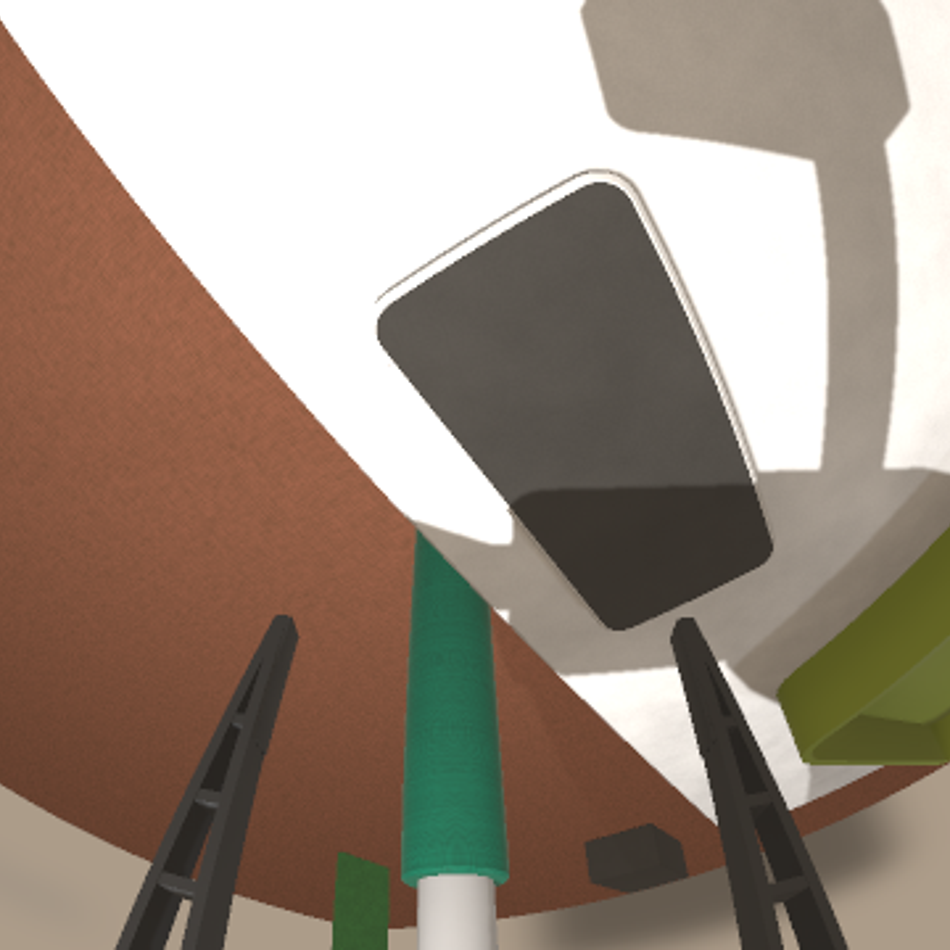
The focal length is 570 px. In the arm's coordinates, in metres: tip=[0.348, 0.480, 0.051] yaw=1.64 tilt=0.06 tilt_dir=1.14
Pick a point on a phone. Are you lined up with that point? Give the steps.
Phone: pixel (584, 399)
Spot straight below the gripper: (476, 491)
Error right in the image ≈ 0.027 m
Error up in the image ≈ 0.035 m
Image right, in the arm's axes = (cos(yaw), sin(yaw)) = (cos(1.64), sin(1.64)) = (-0.069, 0.998)
Image up, in the arm's axes = (-sin(yaw), cos(yaw)) = (-0.998, -0.069)
Move = error right × image right + error up × image up = 0.027 × (-0.069, 0.998) + 0.035 × (-0.998, -0.069) = (-0.037, 0.025) m
Target = tip + move = (0.348, 0.480) + (-0.037, 0.025) = (0.311, 0.505) m
Length of the move = √((-0.037)² + 0.025²) = 0.045 m
Lined up (within 0.02 m)? 0.045 ≥ 0.02, so no
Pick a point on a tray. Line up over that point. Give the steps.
Tray: pixel (946, 602)
Spot straight below the gripper: (476, 491)
Error right in the image ≈ 0.197 m
Error up in the image ≈ -0.048 m
Image right, in the arm's axes = (cos(yaw), sin(yaw)) = (cos(1.64), sin(1.64)) = (-0.069, 0.998)
Image up, in the arm's axes = (-sin(yaw), cos(yaw)) = (-0.998, -0.069)
Move = error right × image right + error up × image up = 0.197 × (-0.069, 0.998) + (-0.048) × (-0.998, -0.069) = (0.034, 0.200) m
Target = tip + move = (0.348, 0.480) + (0.034, 0.200) = (0.382, 0.680) m
Length of the move = √(0.034² + 0.200²) = 0.203 m
Lined up before the move (within 0.02 m)? 0.203 ≥ 0.02, so no
